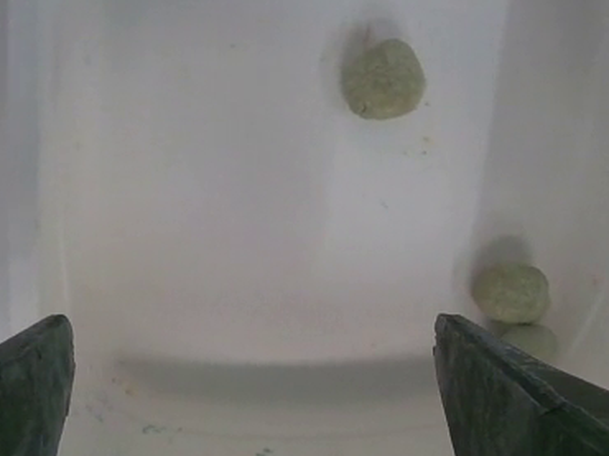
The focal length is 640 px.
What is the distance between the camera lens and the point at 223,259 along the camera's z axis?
26.9 cm

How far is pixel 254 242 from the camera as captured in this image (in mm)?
273

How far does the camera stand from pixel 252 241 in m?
0.273

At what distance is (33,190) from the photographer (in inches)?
6.69

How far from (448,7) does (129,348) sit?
201 mm

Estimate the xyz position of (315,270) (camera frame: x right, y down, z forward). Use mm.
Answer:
(4, 19, 285)

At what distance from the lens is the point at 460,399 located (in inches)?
5.24

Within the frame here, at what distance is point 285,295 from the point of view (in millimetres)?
282

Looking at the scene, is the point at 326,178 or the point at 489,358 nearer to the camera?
the point at 489,358

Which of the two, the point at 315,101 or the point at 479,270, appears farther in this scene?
the point at 479,270

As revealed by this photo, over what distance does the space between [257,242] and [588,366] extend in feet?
0.571

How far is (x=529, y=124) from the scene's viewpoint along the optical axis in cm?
31.2

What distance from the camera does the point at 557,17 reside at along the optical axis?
30.8cm

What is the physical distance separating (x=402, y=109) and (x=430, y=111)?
2.7 cm

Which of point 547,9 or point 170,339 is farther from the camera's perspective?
point 547,9

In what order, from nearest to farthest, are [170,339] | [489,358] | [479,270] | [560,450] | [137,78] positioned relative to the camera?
[560,450] < [489,358] < [137,78] < [170,339] < [479,270]

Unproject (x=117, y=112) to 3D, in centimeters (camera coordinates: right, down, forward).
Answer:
(-7.2, -4.4, 24.5)

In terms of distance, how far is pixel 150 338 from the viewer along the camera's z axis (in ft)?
0.865

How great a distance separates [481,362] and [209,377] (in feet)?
0.576

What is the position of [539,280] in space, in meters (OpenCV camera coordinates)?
(0.110, 0.025, 0.308)

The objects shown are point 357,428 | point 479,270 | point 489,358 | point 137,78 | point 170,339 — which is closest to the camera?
point 489,358

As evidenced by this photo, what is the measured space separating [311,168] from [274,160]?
17mm

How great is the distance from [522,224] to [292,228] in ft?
0.391
